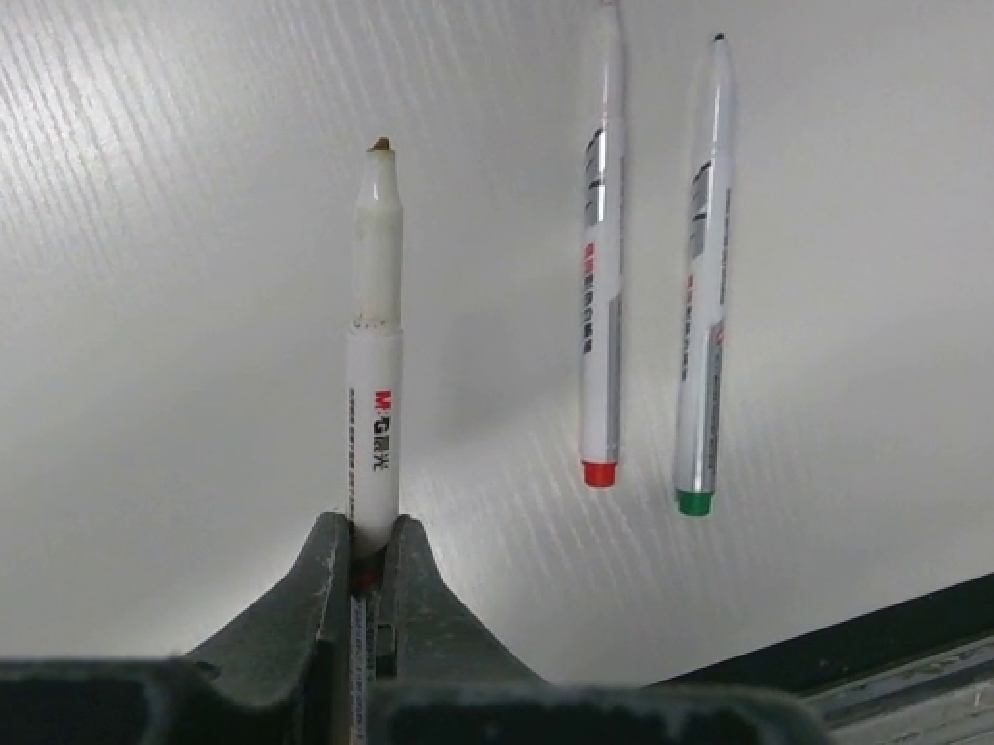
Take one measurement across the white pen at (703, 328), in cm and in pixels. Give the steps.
Physical span ≈ 13.0 cm
Opposite edges: (693, 515), (720, 34)
Span in the image = √((720 − 693)² + (515 − 34)²) = 482 px
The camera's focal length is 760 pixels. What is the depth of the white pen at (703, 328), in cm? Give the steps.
Depth = focal length × physical span ÷ span in the image = 760 × 13.0 ÷ 482 = 20.5 cm
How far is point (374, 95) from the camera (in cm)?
19.8
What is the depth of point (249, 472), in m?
0.217
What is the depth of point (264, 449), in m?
0.216
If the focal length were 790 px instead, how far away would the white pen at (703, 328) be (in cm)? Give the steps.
Depth = focal length × physical span ÷ span in the image = 790 × 13.0 ÷ 482 = 21.3 cm
